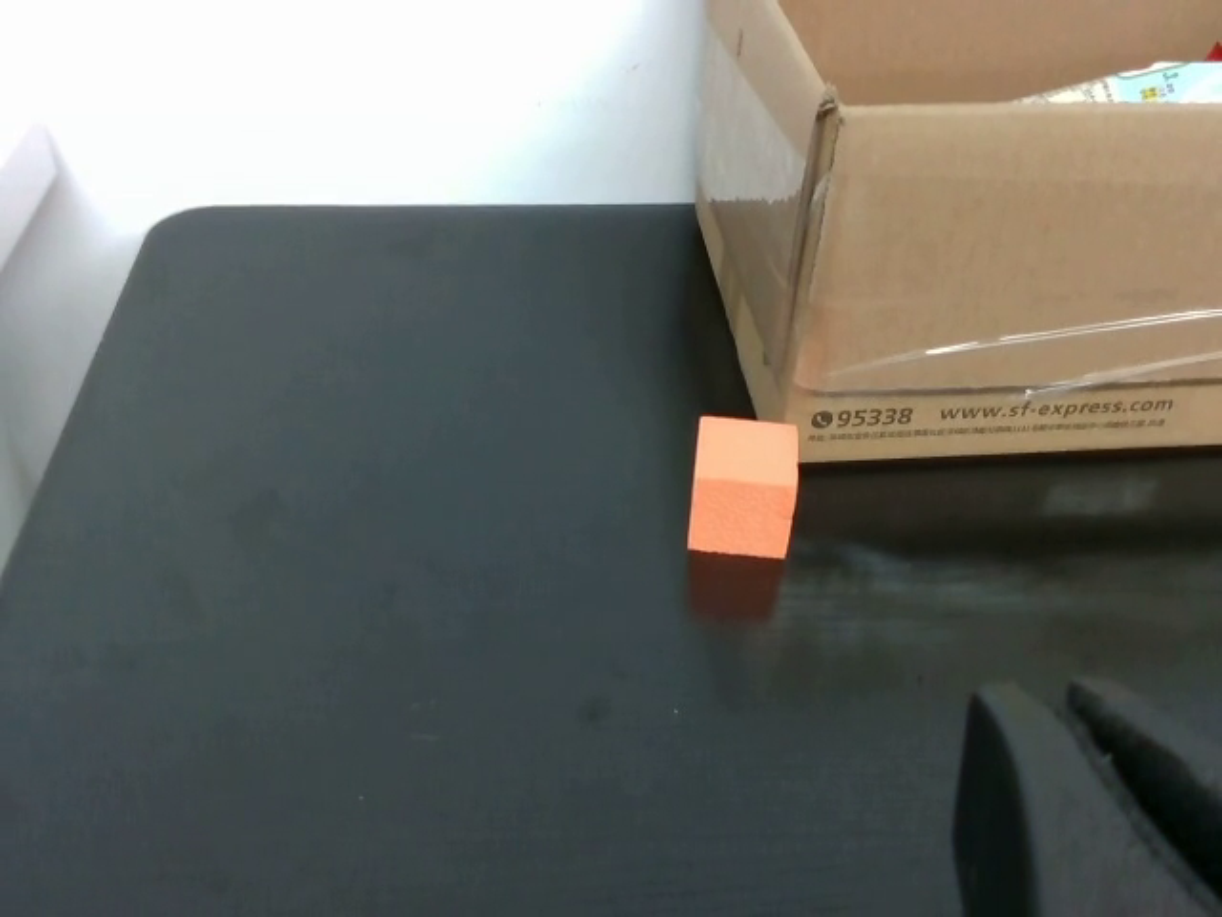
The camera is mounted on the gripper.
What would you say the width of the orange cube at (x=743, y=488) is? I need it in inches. The true width of the orange cube at (x=743, y=488) is 1.5in.
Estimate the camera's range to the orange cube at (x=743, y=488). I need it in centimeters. From the viewpoint of this photo, the orange cube at (x=743, y=488) is 41.0cm away.
